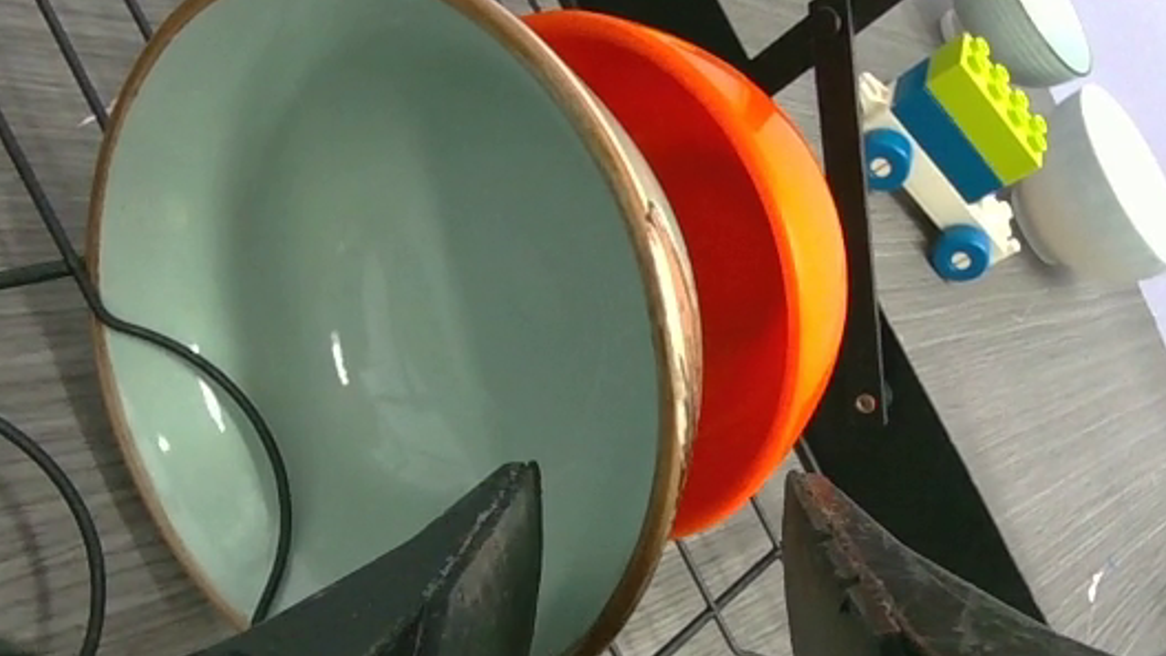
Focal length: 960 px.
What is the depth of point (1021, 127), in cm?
43.3
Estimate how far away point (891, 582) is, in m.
0.095
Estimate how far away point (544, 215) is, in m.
0.153
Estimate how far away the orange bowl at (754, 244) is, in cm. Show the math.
Physical size ≈ 8.1 cm
Opposite edges: (656, 29), (781, 464)
Size in the image = √((781 − 656)² + (464 − 29)²) = 453 px
Depth = focal length × physical size / size in the image = 960 × 8.1 / 453 = 17.2 cm
